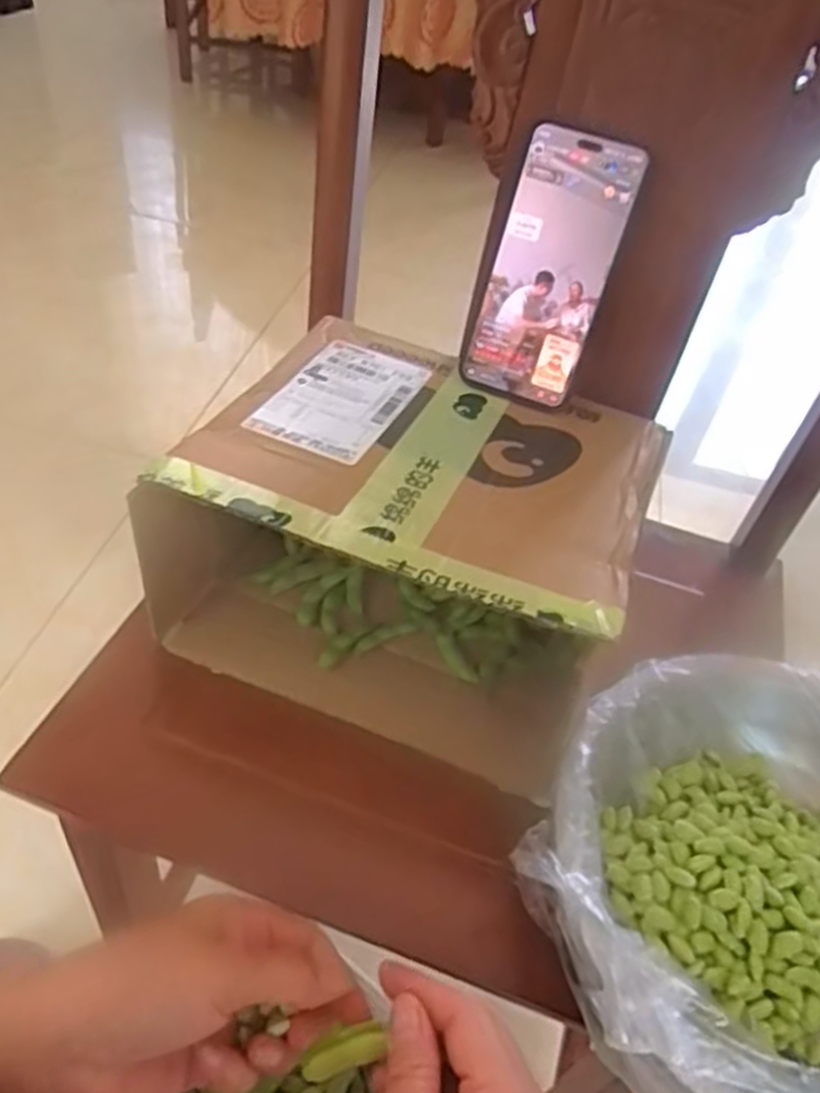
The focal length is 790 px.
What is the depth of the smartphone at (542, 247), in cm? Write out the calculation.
Edges: (590, 132), (498, 393)
Actual size across the view: about 17.2 cm
Apparent size = sqrt((590 - 498)^2 + (393 - 132)^2) = 277 px
Depth = focal length * actual size / apparent size = 790 * 17.2 / 277 = 49.1 cm
